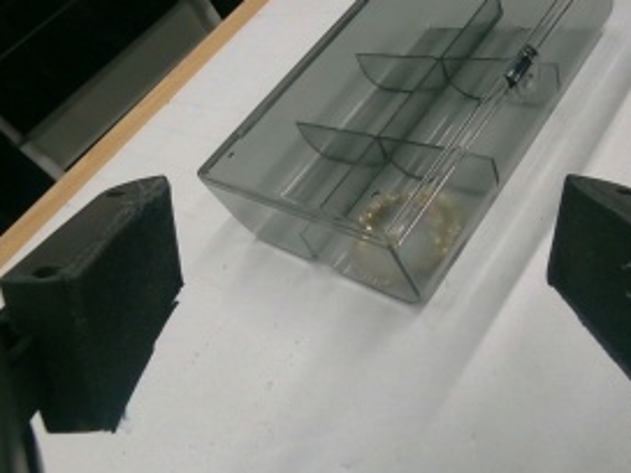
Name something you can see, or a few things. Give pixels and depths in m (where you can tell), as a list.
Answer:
- box (416, 135): 0.256 m
- small latch (523, 66): 0.191 m
- bracelet (409, 221)

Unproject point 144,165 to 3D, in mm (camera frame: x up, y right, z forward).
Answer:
(54, -129, 389)

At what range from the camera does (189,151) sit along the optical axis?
0.37 metres

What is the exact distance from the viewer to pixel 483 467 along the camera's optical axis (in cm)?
15.5

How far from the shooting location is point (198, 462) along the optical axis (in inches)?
8.00

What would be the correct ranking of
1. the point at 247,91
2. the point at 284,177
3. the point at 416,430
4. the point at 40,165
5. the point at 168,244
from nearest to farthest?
the point at 168,244 → the point at 416,430 → the point at 284,177 → the point at 247,91 → the point at 40,165

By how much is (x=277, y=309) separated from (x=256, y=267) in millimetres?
33

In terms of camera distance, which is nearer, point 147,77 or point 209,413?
point 209,413

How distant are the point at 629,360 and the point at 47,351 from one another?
9.1 cm

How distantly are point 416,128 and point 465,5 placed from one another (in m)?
0.10

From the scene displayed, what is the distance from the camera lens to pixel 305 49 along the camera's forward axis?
1.278 feet

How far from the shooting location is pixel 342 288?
8.90 inches

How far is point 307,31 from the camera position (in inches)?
16.11

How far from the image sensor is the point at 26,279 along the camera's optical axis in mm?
70

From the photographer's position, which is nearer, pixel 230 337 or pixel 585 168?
pixel 585 168

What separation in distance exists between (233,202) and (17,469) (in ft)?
0.66

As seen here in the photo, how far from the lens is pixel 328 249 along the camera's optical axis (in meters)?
0.21

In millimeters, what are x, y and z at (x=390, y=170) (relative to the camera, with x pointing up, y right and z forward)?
(33, 37, 247)
